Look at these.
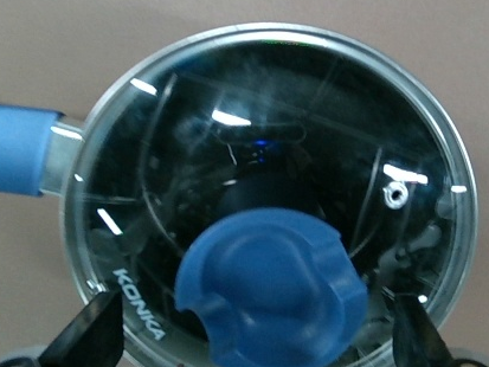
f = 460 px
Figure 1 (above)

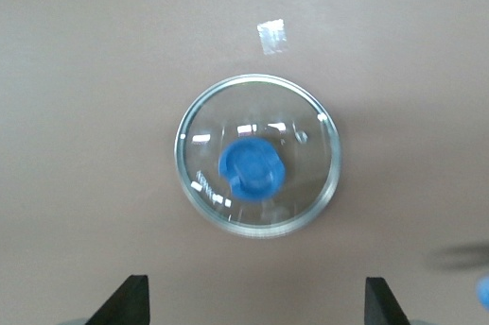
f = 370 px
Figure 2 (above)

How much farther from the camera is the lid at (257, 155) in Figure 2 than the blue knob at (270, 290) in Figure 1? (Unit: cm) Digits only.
18.4
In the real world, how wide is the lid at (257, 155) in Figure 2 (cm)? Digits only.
17.0
